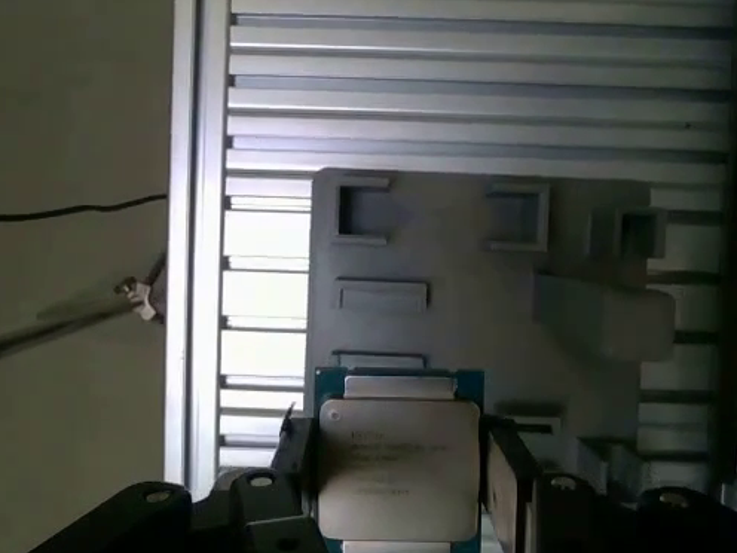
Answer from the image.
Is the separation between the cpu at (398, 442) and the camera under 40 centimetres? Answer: Yes
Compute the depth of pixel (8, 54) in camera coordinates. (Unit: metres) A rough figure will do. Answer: Roughly 1.15 metres
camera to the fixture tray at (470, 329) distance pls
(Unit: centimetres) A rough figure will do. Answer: Roughly 38 centimetres
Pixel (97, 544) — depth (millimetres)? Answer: Roughly 90 millimetres
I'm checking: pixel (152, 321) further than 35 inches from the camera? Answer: Yes
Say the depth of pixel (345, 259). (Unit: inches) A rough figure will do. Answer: Roughly 15 inches
